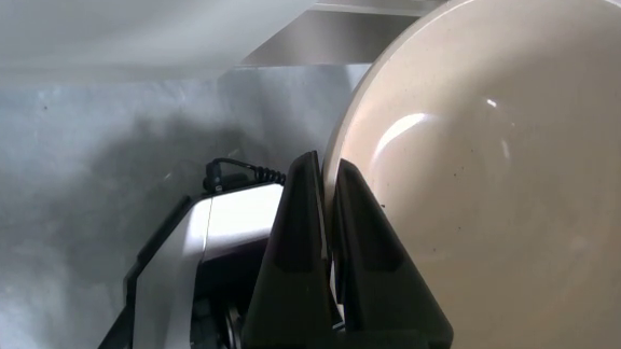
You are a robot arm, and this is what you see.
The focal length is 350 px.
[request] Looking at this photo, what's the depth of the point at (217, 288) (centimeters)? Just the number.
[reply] 57.8
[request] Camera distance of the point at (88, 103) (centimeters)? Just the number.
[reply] 61.6
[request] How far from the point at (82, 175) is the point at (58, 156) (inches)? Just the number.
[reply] 2.0
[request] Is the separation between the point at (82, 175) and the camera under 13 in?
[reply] no
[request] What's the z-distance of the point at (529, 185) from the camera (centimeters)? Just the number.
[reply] 17.2
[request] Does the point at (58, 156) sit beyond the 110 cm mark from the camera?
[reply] no
